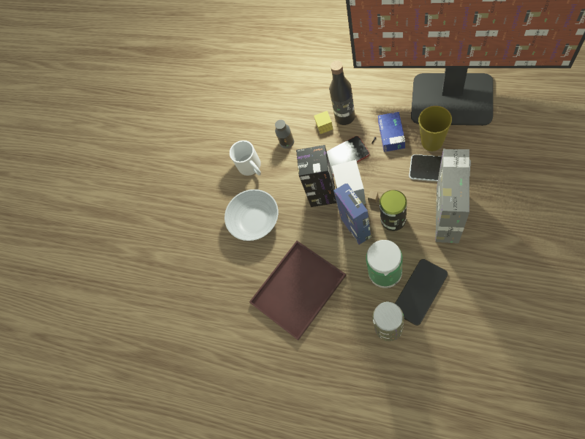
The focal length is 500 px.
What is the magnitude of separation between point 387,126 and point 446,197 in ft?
1.188

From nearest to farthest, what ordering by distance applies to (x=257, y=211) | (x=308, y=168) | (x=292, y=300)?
(x=308, y=168), (x=292, y=300), (x=257, y=211)

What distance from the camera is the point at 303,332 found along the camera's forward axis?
125.8 cm

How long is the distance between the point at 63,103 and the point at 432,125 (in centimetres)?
121.5

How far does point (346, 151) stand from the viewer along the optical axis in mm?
1429

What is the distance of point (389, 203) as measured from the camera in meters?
1.223

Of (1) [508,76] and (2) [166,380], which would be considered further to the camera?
(1) [508,76]

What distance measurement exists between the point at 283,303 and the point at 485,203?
0.584 metres

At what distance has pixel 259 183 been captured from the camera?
1452 mm

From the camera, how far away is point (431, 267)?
4.138ft

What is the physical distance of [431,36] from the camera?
3.972ft

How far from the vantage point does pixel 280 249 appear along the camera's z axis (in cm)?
136.3

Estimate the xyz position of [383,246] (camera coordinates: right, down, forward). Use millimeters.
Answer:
(211, 63, 1167)

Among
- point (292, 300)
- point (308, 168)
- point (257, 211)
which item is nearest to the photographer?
point (308, 168)

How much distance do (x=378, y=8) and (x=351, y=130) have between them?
1.252ft

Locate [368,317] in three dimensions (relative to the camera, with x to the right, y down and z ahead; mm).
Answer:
(188, 243, 1253)

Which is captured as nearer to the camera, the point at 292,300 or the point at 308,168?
the point at 308,168

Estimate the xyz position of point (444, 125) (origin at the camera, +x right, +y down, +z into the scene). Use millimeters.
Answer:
(406, -250, 1342)

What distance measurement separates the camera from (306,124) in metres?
1.497

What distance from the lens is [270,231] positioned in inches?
54.68

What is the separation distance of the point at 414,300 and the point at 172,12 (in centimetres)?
129.0

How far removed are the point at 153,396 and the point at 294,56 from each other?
108.0 cm
